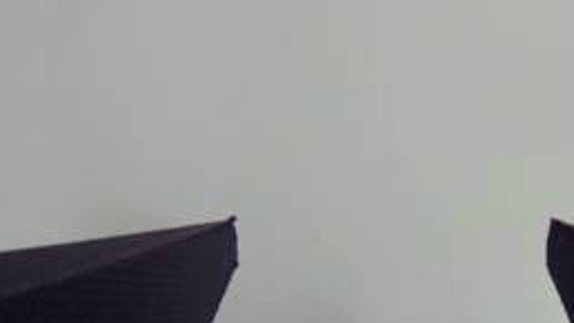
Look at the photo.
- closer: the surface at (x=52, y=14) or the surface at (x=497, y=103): The surface at (x=497, y=103).
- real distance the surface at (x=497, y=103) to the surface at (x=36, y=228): 10.9 in.
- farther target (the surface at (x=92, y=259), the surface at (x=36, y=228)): The surface at (x=36, y=228).
